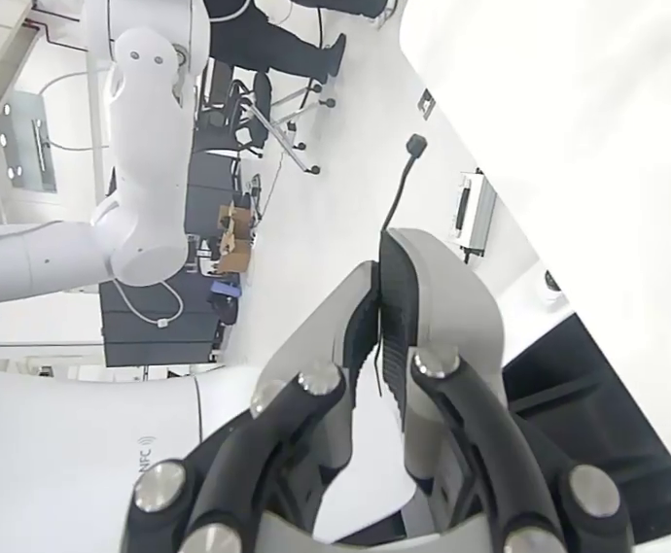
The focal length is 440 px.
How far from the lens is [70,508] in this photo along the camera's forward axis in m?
0.335

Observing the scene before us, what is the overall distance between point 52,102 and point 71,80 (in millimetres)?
342

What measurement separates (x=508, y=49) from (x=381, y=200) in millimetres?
1756

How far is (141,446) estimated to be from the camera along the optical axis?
14.66 inches

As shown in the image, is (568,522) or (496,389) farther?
(496,389)

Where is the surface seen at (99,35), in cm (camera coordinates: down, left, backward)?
(-21.9, 20.9, -40.4)

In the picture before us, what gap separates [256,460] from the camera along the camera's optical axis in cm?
7.5

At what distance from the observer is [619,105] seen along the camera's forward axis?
29.5 cm

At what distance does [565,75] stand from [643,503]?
23.25 inches

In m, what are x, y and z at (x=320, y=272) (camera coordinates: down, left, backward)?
(-0.038, 0.077, -2.918)

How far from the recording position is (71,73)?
5468 mm

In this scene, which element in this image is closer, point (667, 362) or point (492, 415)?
point (492, 415)

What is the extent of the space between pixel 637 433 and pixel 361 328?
731 millimetres

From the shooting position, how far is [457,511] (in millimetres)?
78

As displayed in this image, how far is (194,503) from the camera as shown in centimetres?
7.6

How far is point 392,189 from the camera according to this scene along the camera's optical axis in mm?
2050

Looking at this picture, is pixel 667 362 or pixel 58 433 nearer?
pixel 667 362
